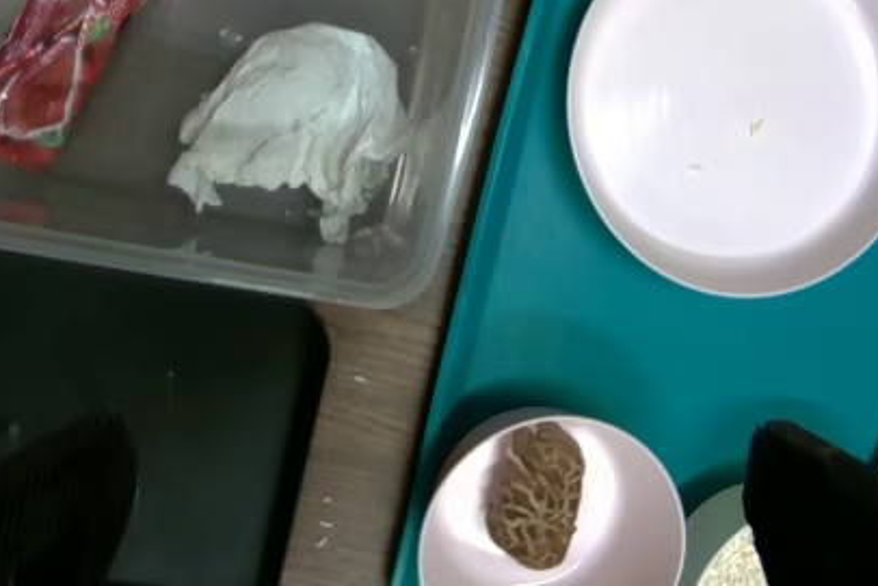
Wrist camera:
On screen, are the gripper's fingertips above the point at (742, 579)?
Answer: yes
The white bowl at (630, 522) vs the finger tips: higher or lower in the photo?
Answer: lower
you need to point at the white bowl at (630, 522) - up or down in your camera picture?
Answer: down
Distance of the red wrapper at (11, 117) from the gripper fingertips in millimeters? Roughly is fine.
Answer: 272
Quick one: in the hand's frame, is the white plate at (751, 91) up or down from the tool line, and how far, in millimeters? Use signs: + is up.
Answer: -35
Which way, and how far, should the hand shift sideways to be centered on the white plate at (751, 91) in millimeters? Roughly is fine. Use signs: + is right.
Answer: 156
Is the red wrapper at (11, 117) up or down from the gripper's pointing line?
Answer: down
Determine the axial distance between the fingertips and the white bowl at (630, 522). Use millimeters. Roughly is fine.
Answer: 162
